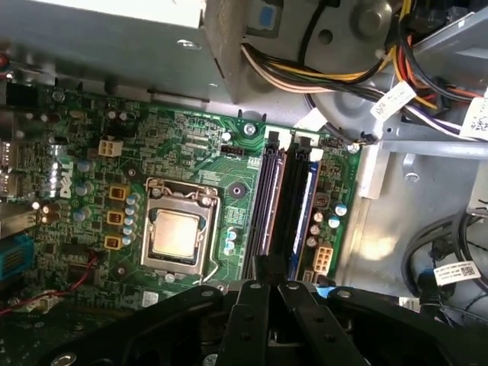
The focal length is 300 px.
Along the camera's viewing axis, the motherboard at x=192, y=152 is 20.9 centimeters out.
From where the picture was taken, point x=398, y=72 is about 16.9 centimeters away.
The segment joining the motherboard at x=192, y=152 and point x=148, y=91 has a length of 5.3 centimeters.
